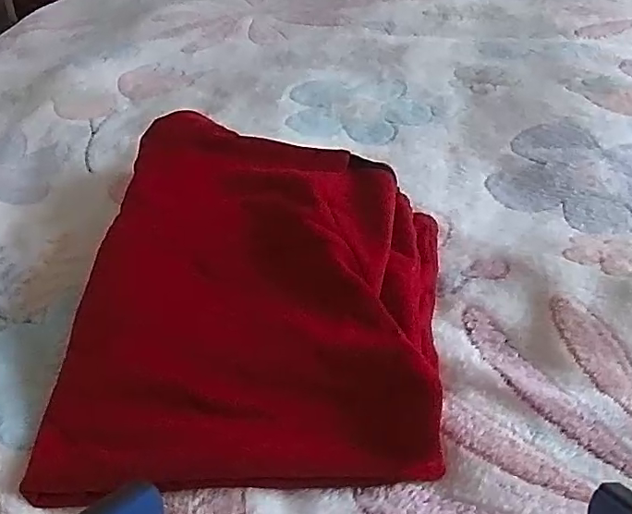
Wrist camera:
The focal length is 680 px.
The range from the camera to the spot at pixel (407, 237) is 435 millimetres.
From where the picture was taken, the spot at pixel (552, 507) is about 282 millimetres away.
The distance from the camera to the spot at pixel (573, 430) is 318 millimetres.
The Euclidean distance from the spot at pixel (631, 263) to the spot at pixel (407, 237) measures 152 millimetres.
